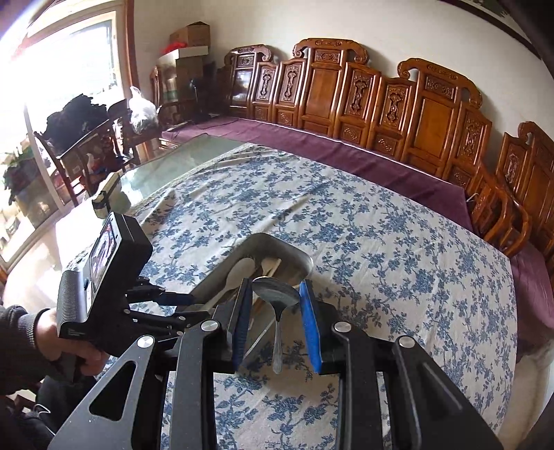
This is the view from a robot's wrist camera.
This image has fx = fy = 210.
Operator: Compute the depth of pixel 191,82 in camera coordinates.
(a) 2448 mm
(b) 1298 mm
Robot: (b)
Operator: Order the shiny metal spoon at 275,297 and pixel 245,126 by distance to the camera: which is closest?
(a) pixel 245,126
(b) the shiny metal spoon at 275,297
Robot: (b)
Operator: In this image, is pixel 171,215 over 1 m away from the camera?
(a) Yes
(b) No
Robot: (b)
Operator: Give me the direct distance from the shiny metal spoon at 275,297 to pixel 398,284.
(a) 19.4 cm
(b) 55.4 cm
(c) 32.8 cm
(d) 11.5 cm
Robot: (c)
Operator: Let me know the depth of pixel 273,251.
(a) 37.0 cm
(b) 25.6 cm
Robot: (a)
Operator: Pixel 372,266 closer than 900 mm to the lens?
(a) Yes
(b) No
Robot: (a)
